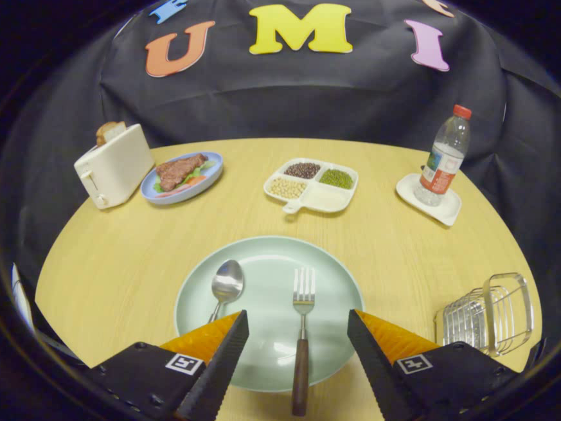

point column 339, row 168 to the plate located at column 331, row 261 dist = 28.2 centimeters
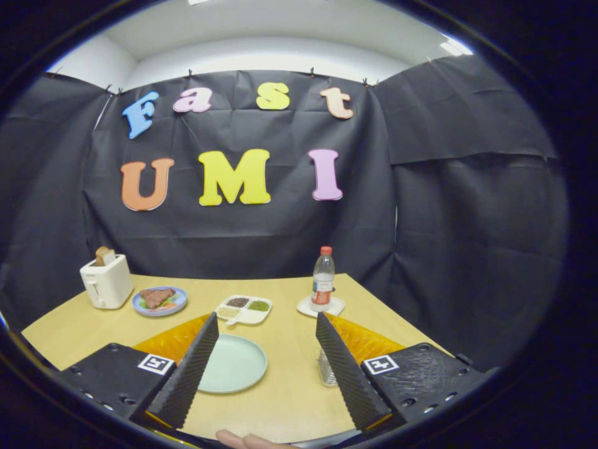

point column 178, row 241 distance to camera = 86.3 centimeters
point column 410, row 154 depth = 90.0 centimeters
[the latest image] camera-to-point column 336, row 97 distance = 101.5 centimeters
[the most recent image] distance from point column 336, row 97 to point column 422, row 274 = 127.4 centimeters
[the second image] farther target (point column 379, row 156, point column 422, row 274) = Point column 379, row 156
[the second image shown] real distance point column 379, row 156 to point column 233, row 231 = 94.4 centimeters
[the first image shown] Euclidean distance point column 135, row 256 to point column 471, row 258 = 55.8 centimeters
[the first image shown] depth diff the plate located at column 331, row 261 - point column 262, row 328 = 4.3 centimeters
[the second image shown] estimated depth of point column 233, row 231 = 95.0 centimeters
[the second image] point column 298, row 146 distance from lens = 101.5 centimeters
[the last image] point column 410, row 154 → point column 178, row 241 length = 132.2 centimeters
